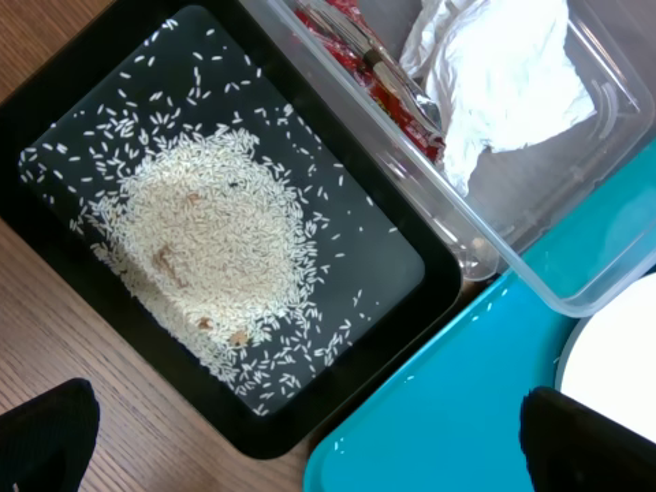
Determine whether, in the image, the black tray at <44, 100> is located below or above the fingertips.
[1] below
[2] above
[2]
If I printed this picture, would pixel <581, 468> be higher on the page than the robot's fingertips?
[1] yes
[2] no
[2]
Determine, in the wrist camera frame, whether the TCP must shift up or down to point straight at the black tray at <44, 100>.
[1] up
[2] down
[1]
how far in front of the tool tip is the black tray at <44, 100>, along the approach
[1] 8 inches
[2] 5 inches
[1]
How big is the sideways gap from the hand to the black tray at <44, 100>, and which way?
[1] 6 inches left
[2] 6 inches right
[1]
